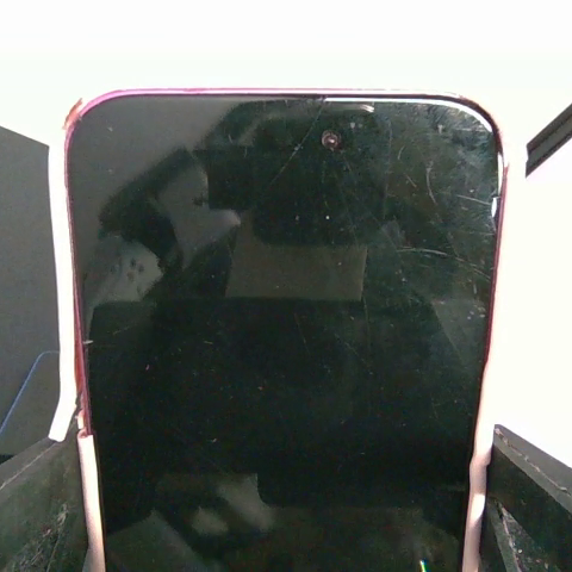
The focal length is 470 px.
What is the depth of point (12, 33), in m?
0.468
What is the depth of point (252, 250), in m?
0.081
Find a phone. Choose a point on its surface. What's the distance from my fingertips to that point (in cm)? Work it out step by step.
Where the fingertips would meet: at (282, 451), depth ≈ 9.6 cm
Phone: at (277, 255), depth ≈ 8.1 cm
Ahead = object depth - fingertip depth = 8.1 - 9.6 = -1.5 cm
Right of the fingertips ≈ -0.1 cm
Down from the fingertips ≈ -3.9 cm
Straight-line distance = sqrt(ahead^2 + right^2 + down^2) = sqrt((-1.5)^2 + (-0.1)^2 + (-3.9)^2) = 4.2 cm
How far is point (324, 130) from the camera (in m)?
0.077
